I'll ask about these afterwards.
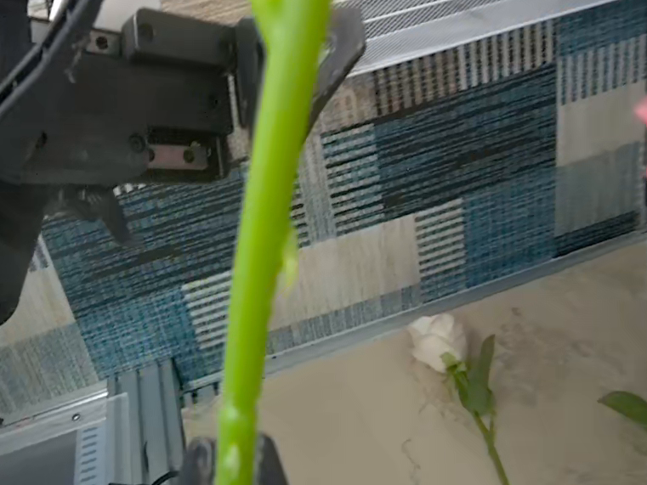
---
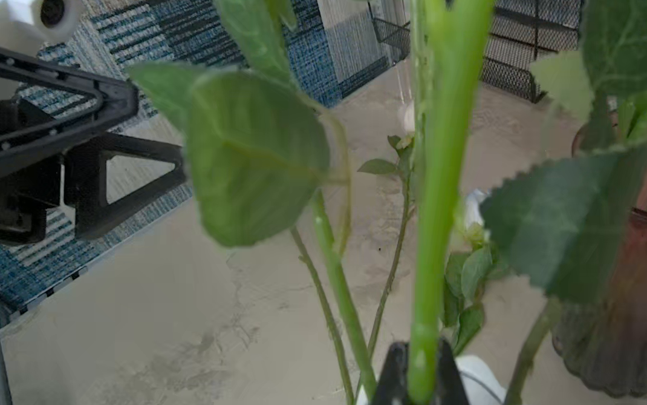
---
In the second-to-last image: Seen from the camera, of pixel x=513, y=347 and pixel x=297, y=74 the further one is pixel x=513, y=347.
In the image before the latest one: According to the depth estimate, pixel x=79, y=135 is 19.9 cm from the camera.
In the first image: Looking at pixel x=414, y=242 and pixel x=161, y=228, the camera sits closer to pixel x=161, y=228.
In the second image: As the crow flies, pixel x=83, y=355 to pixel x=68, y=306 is 8.3 cm.
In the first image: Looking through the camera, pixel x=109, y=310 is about 72.6 cm away.
